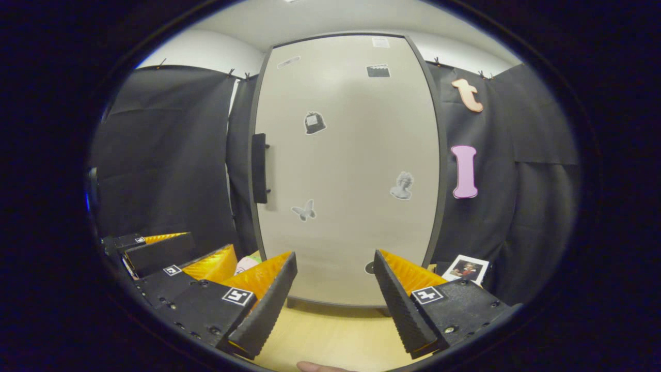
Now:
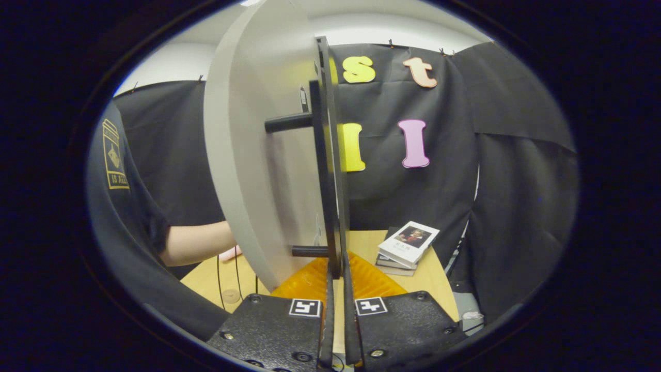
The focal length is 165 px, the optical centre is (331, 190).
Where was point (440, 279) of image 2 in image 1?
hidden
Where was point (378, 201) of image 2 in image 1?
hidden
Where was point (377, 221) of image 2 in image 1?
hidden
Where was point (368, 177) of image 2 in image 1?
hidden
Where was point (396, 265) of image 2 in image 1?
hidden
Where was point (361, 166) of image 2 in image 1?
hidden
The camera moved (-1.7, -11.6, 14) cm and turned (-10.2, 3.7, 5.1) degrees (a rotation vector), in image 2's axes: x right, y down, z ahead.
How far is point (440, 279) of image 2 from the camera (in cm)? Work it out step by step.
Match in image 1: hidden, so can't triangulate
Depth by eye: about 44.1 cm
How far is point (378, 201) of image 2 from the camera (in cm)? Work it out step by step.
Match in image 1: hidden, so can't triangulate
Depth by eye: about 94.4 cm
